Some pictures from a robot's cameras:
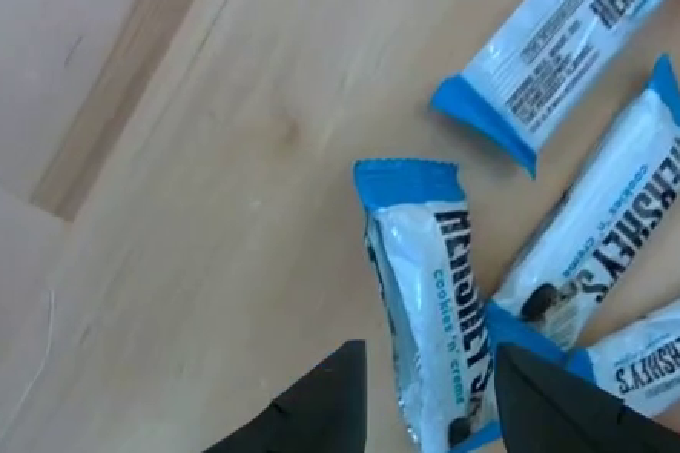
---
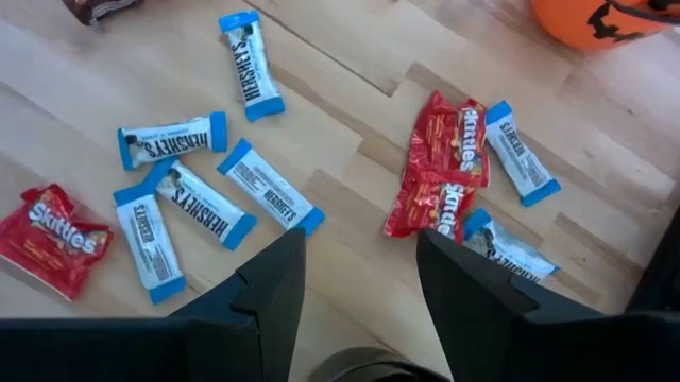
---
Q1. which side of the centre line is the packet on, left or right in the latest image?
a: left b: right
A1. a

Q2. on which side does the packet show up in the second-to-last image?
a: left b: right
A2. b

